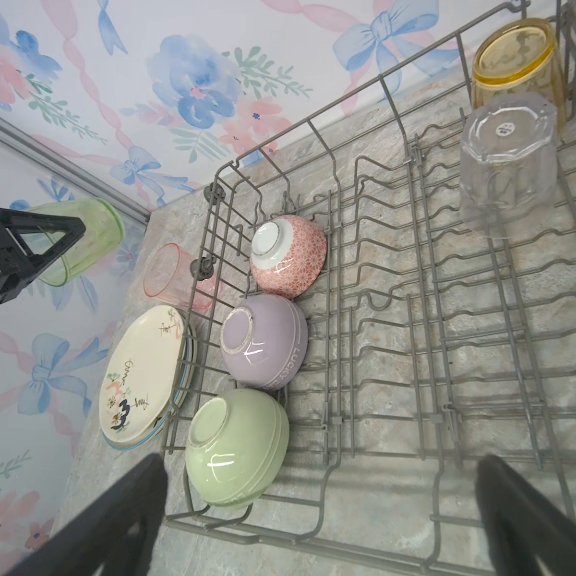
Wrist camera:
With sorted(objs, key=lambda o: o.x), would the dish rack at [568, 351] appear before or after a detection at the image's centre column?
after
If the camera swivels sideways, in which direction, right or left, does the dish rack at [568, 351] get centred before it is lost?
right
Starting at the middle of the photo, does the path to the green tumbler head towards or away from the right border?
away from
